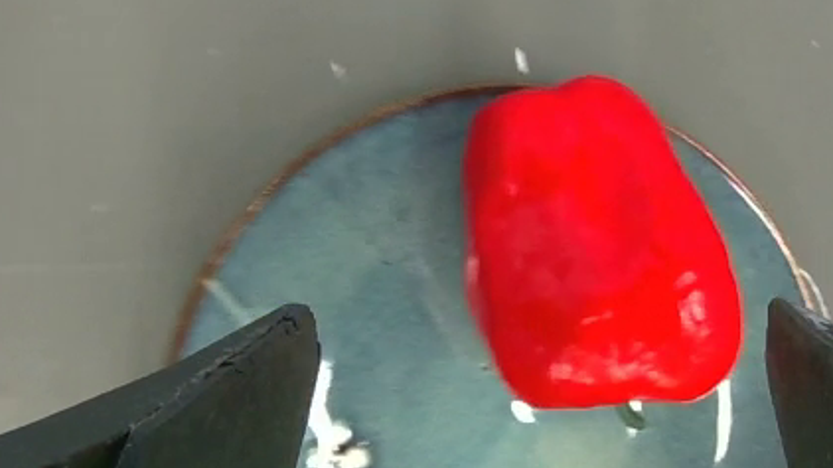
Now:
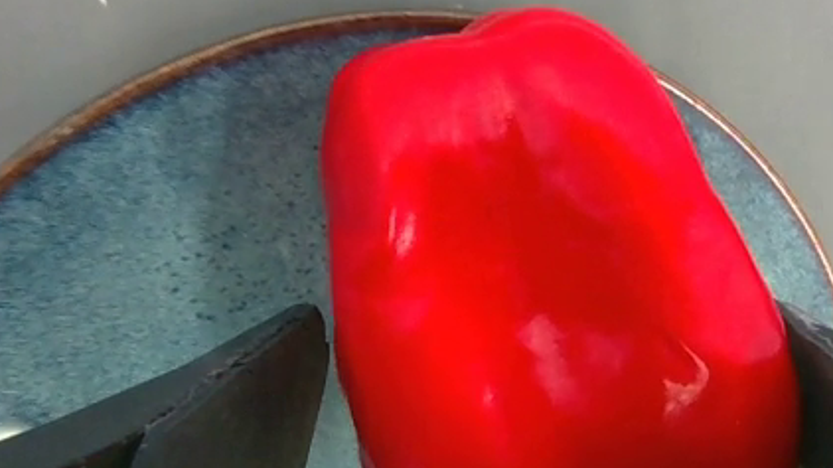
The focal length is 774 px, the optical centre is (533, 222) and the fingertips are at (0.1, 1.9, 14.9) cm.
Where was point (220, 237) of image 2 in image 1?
[399, 212]
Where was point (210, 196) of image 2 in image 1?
[397, 187]
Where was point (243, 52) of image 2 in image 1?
[425, 102]
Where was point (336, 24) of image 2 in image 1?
[476, 89]
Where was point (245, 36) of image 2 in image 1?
[425, 93]
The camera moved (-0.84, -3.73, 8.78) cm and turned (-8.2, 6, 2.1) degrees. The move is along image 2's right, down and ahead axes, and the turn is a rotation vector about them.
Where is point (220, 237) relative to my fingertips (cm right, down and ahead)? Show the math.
Same point in image 1: (399, 212)
Lens distortion: small
Without the rotation = (399, 212) rotated by (8.2, -6, -2.1) degrees = (309, 105)
Parallax in y = 105 - 237 = -132 px
Pixels from centre = 105 - 222 = -117 px
Depth = (focal length * move down - pixels from centre * move ahead) / parallax = (774 * (-3.73) - (-117) * 8.78) / (-132) = (-2887.02 - (-1027.26)) / (-132) = -1859.76 / (-132) = 14.1 cm
Right of the camera = (x - centre x) * depth / focal length = (220 - 533) * 14.1 / 774 = -5.7 cm
Down from the camera = (y - centre y) * depth / focal length = (237 - 222) * 14.1 / 774 = 0.3 cm
Offset = (right, down, depth) - fingertips = (-5.7, 0.3, 14.1) - (0.1, 1.9, 14.9) = (-5.8, -1.6, -0.8) cm
Between the fingers? no
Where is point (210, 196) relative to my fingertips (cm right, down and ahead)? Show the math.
Same point in image 1: (397, 187)
Lens distortion: small
Without the rotation = (397, 187) rotated by (8.2, -6, -2.1) degrees = (305, 79)
Parallax in y = 79 - 196 = -117 px
Pixels from centre = 79 - 222 = -143 px
Depth = (focal length * move down - pixels from centre * move ahead) / parallax = (774 * (-3.73) - (-143) * 8.78) / (-117) = (-2887.02 - (-1255.54)) / (-117) = -1631.48 / (-117) = 13.9 cm
Right of the camera = (x - centre x) * depth / focal length = (210 - 533) * 13.9 / 774 = -5.8 cm
Down from the camera = (y - centre y) * depth / focal length = (196 - 222) * 13.9 / 774 = -0.5 cm
Offset = (right, down, depth) - fingertips = (-5.8, -0.5, 13.9) - (0.1, 1.9, 14.9) = (-5.9, -2.4, -1.0) cm
Between the fingers? no
